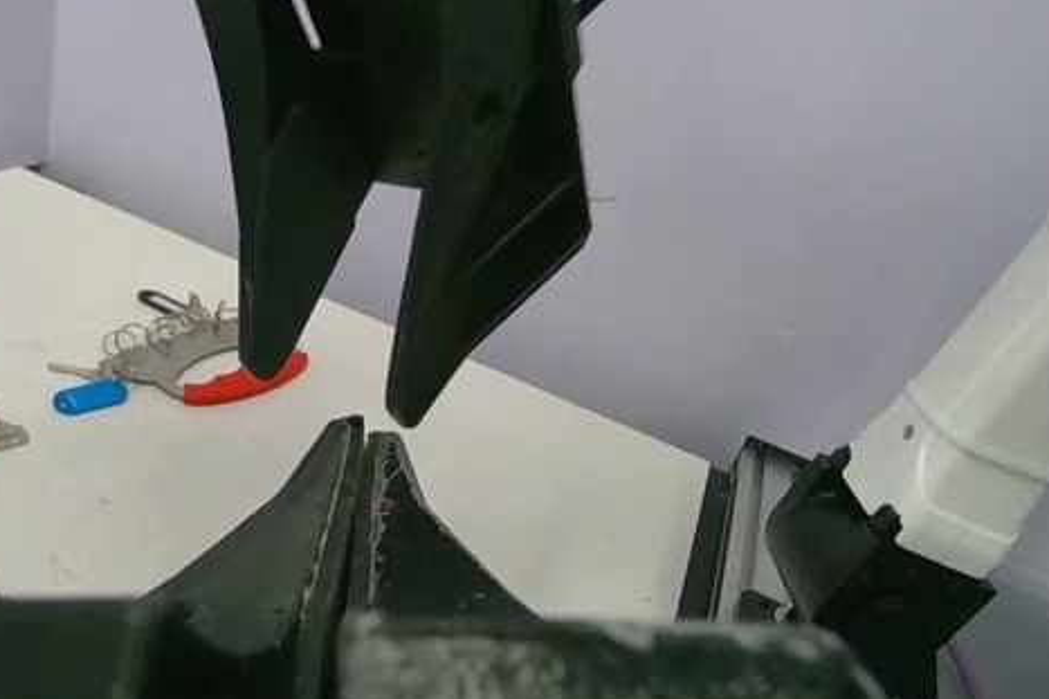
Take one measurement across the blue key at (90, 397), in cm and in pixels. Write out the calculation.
Physical size: about 4.7 cm
Opposite edges: (54, 407), (126, 389)
Size in the image = sqrt((126 - 54)^2 + (407 - 389)^2) = 74 px
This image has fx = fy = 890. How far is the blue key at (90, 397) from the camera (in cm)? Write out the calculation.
Depth = focal length * physical size / size in the image = 890 * 4.7 / 74 = 56.5 cm
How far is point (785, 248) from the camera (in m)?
0.662
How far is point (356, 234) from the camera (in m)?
0.792
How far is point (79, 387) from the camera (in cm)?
57.0
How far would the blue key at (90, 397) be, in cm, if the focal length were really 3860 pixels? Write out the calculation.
Depth = focal length * physical size / size in the image = 3860 * 4.7 / 74 = 245.2 cm
